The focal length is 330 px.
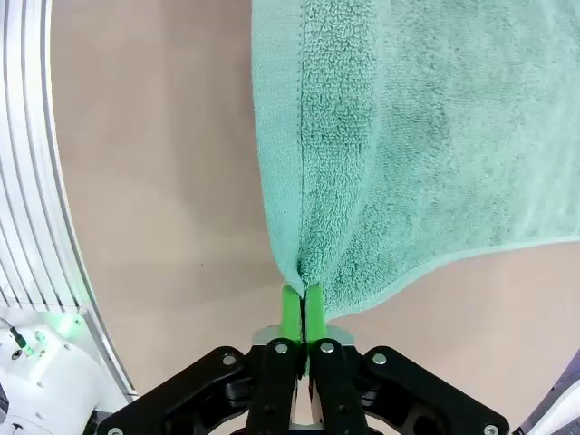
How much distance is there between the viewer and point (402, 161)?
0.555 feet

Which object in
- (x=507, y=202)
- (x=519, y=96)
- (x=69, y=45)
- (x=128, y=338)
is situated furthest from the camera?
(x=128, y=338)

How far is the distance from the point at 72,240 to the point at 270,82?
324 millimetres

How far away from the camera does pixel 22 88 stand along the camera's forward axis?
0.799 ft

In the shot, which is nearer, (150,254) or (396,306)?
(150,254)

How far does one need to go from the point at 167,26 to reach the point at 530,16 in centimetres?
20.3

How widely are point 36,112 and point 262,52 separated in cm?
29.2

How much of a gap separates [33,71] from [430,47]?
0.361 m

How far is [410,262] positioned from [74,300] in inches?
15.85

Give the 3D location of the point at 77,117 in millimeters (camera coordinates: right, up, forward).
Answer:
(-118, 60, 148)

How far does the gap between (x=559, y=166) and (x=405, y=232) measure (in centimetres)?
12.9

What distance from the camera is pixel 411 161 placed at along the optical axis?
17.0 cm

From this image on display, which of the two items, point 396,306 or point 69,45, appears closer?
point 69,45

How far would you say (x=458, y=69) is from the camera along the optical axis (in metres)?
0.144

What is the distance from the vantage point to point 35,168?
284 millimetres

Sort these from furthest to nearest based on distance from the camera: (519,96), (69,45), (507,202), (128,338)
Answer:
(128,338), (507,202), (519,96), (69,45)

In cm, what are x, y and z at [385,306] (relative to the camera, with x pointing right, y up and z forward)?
(6.8, -5.9, 22.6)

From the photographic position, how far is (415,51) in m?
0.136

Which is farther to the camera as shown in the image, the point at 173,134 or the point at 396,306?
the point at 396,306

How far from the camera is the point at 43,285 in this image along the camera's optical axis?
348 mm

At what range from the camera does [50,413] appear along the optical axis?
0.284 meters

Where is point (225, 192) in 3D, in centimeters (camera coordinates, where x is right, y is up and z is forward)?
(-3.6, 1.8, 17.7)

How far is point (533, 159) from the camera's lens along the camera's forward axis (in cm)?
17.0
